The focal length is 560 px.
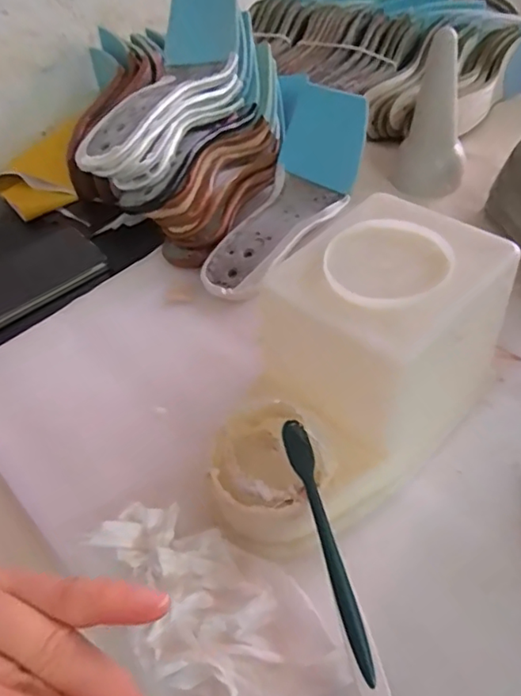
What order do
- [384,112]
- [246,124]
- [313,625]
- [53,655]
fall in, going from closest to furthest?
[53,655], [313,625], [246,124], [384,112]

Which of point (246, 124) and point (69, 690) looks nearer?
point (69, 690)

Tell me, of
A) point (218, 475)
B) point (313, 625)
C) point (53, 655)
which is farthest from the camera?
point (218, 475)

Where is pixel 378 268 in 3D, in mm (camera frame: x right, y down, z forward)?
(62, -42, 294)

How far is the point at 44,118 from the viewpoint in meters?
0.65

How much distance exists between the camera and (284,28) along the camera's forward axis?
0.68 metres

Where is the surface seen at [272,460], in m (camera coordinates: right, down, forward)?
(0.007, 0.066, 0.327)

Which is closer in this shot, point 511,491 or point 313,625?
point 313,625

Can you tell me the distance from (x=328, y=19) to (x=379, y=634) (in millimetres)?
663

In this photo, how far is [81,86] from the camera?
66.1 cm

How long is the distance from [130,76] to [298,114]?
0.19 meters

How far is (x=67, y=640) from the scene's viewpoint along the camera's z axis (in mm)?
162

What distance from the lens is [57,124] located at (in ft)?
2.14

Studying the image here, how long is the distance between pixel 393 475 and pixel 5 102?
1.906ft

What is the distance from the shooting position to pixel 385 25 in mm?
638

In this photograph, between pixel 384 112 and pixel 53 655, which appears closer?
pixel 53 655

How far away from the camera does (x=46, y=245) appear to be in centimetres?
53.4

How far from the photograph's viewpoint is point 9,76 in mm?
609

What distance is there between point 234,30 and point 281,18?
0.23 m

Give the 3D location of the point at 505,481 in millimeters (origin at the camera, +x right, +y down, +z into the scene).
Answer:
(141, 77, 320)

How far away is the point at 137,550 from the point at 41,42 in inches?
22.21

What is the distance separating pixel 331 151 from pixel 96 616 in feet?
1.52

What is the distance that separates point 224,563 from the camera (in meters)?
0.31
